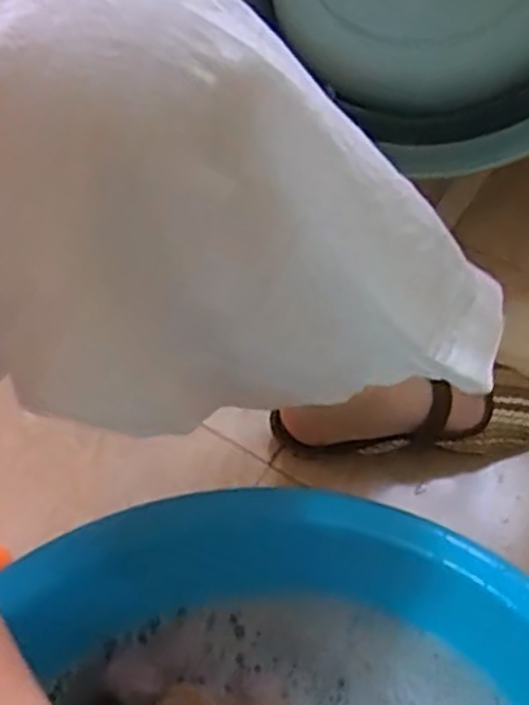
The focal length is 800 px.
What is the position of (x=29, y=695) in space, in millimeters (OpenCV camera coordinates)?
(-91, 132, 307)

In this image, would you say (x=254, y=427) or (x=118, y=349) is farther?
(x=254, y=427)

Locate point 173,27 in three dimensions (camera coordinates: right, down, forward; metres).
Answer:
(-0.028, -0.101, 0.267)

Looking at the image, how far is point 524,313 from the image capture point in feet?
2.543

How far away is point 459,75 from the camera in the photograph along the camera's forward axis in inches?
25.70

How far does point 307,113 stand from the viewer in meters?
0.294

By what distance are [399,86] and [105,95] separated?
464 millimetres

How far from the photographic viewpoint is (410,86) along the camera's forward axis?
2.202 feet

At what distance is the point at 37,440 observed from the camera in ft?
2.464

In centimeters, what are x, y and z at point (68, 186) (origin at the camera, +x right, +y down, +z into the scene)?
(-6.4, -5.4, 27.8)

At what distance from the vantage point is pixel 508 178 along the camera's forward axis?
903 millimetres

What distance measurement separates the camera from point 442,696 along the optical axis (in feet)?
1.665

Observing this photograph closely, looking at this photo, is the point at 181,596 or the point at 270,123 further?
the point at 181,596

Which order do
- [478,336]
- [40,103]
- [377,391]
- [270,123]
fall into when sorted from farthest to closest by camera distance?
[377,391]
[478,336]
[270,123]
[40,103]

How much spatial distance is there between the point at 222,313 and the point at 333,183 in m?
0.097

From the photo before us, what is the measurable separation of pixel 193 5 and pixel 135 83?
0.104ft

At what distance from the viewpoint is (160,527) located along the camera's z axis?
20.16 inches

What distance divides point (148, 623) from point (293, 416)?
19.7 cm

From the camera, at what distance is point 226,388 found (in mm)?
482

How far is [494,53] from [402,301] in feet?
1.281

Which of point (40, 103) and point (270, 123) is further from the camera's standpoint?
point (270, 123)

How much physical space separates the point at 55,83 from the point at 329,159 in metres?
0.100

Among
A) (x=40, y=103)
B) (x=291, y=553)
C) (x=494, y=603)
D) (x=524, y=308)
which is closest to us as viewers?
(x=40, y=103)
